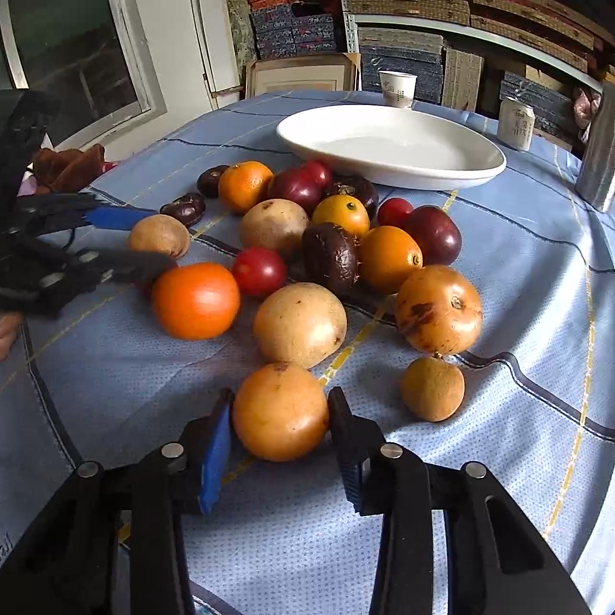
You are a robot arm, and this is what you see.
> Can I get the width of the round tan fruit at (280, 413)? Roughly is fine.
about 0.04 m
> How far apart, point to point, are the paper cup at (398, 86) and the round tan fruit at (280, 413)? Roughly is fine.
about 0.56 m
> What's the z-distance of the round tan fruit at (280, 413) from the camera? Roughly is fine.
about 0.10 m
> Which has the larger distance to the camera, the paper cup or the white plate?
the paper cup
